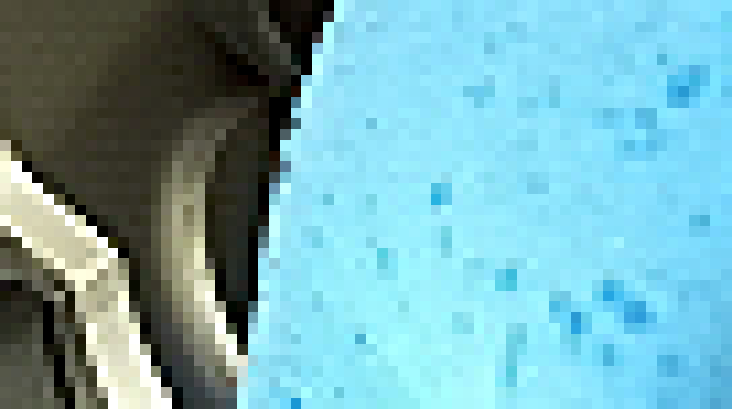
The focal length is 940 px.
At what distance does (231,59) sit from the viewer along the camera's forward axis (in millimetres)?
227

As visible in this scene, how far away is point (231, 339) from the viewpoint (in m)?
0.185

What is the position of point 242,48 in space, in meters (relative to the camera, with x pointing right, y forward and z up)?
(-0.029, 0.229, 0.038)

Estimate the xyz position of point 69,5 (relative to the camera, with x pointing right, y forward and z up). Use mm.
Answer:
(-64, 213, 44)

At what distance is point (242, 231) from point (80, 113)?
4.1cm

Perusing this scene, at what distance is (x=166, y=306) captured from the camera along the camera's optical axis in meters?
0.186

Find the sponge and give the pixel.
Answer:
[715,166]

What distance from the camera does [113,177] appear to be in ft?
0.635

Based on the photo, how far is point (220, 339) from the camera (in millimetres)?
184

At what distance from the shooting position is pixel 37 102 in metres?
0.194

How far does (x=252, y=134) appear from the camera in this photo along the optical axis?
21.5 cm

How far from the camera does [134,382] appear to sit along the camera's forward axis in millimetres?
183
